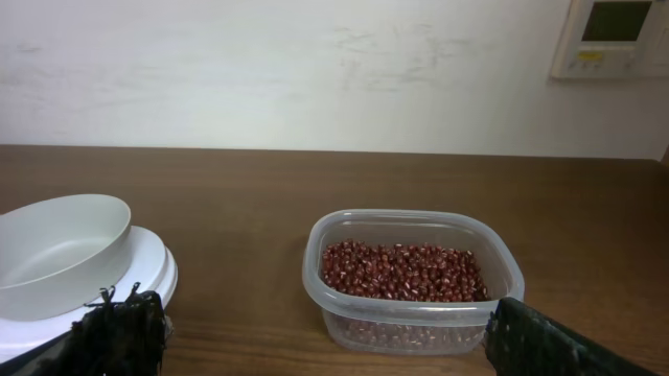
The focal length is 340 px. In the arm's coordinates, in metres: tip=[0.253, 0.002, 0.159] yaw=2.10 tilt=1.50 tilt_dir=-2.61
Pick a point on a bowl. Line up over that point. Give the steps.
Bowl: pixel (54, 261)
Spot straight below the gripper: below the picture
Error right in the picture ≈ -0.251 m
Error up in the picture ≈ 0.164 m
Picture right, in the arm's axes = (cos(yaw), sin(yaw)) = (cos(2.10), sin(2.10)) = (-0.505, 0.863)
Picture up, in the arm's axes = (-sin(yaw), cos(yaw)) = (-0.863, -0.505)
Move = error right × picture right + error up × picture up = -0.251 × (-0.505, 0.863) + 0.164 × (-0.863, -0.505) = (-0.015, -0.299) m
New position = tip + move = (0.253, 0.002) + (-0.015, -0.299) = (0.238, -0.297) m
Length of the move = √((-0.015)² + (-0.299)²) = 0.299 m
Already lined up (within 0.02 m)? 0.299 ≥ 0.02, so no
